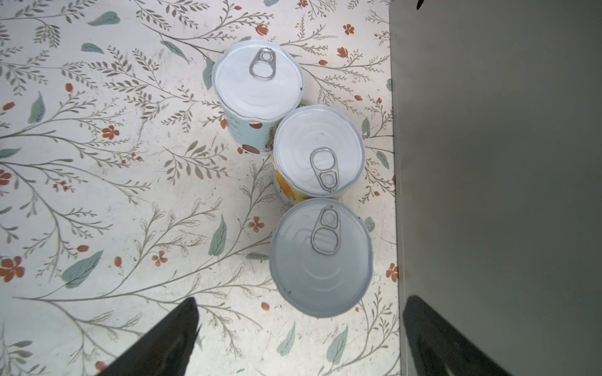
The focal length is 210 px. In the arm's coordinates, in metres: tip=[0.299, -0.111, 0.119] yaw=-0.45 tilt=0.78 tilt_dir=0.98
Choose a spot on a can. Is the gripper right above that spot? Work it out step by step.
Can: at (256, 75)
Where the gripper would land: (289, 293)
Offset right in the image: about -0.029 m
Offset up in the image: about 0.157 m
Image right, in the arm's axes = (cos(yaw), sin(yaw)) = (cos(-0.45), sin(-0.45)) = (0.900, -0.435)
Image up, in the arm's axes = (-sin(yaw), cos(yaw)) = (0.435, 0.900)
Move = offset right * image right + offset up * image up = -0.029 * (0.900, -0.435) + 0.157 * (0.435, 0.900) = (0.042, 0.154) m
Target = tip + move = (0.299, -0.111) + (0.042, 0.154) = (0.341, 0.043) m
Length of the move = sqrt(0.042^2 + 0.154^2) = 0.160 m
Lined up (within 0.02 m)? 0.160 >= 0.02, so no
